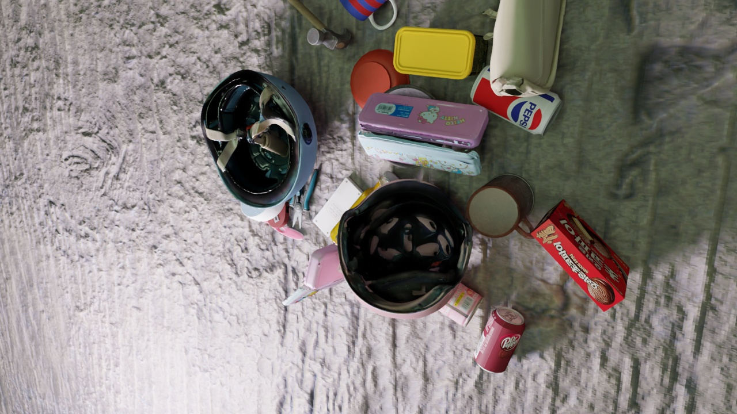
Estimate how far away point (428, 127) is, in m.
0.841
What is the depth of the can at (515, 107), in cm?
84.8
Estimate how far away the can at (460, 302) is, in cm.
98.7
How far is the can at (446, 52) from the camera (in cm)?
87.0
